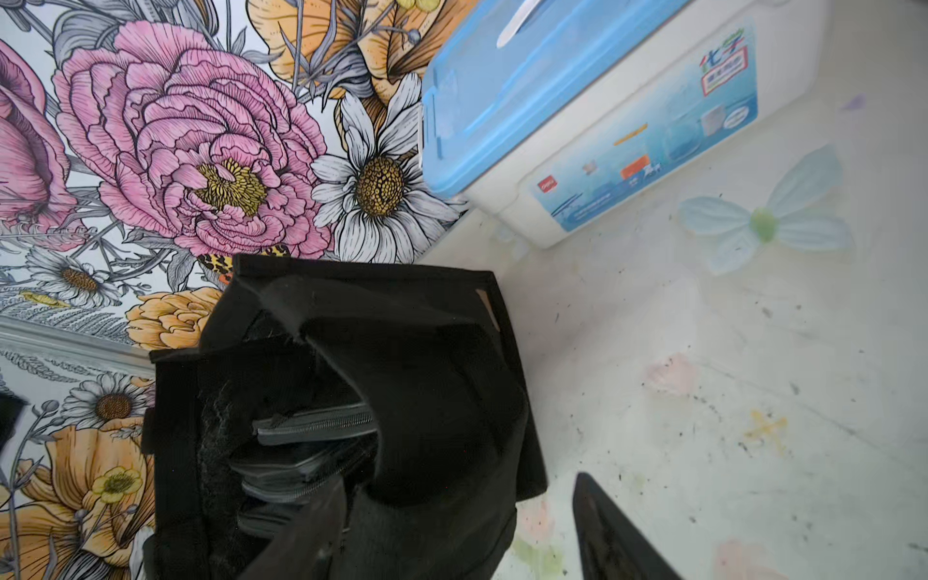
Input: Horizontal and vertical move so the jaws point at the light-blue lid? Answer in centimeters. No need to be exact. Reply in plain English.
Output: Needs 3 centimetres to the right and 12 centimetres up to point at the light-blue lid.
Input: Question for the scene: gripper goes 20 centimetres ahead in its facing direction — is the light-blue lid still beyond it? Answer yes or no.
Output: Yes
